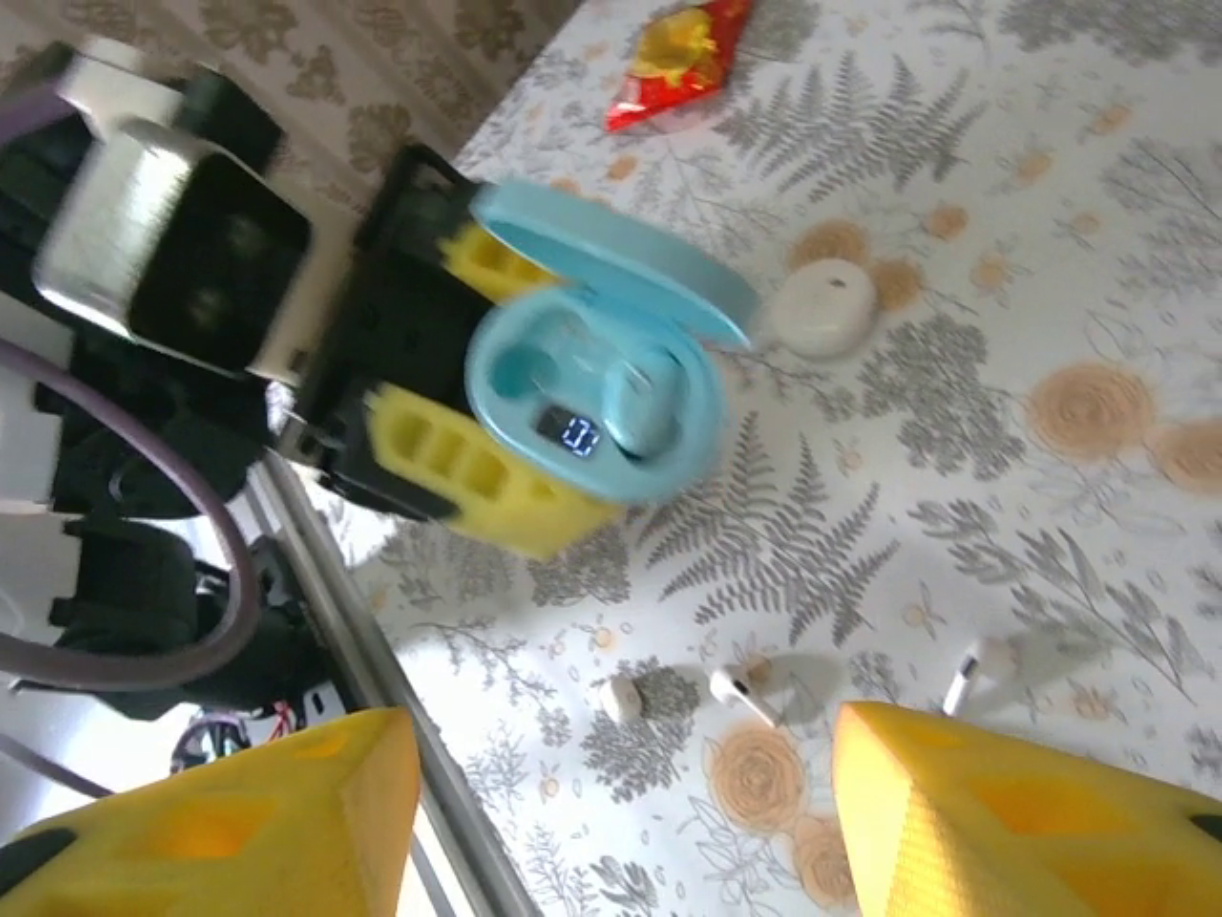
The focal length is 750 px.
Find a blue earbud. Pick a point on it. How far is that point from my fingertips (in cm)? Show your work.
Where the fingertips would meet: pixel (626, 742), depth ~ 9.3 cm
Blue earbud: pixel (642, 390), depth ~ 15.3 cm
Ahead = object depth - fingertip depth = 15.3 - 9.3 = 6.0 cm
Right of the fingertips ~ 0.4 cm
Down from the fingertips ~ -4.9 cm
Total distance = sqrt(ahead**2 + right**2 + down**2) = sqrt(6.0**2 + 0.4**2 + (-4.9)**2) = 7.8 cm
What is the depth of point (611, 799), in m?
0.328
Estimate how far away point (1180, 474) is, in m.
0.264
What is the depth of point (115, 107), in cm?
15.8
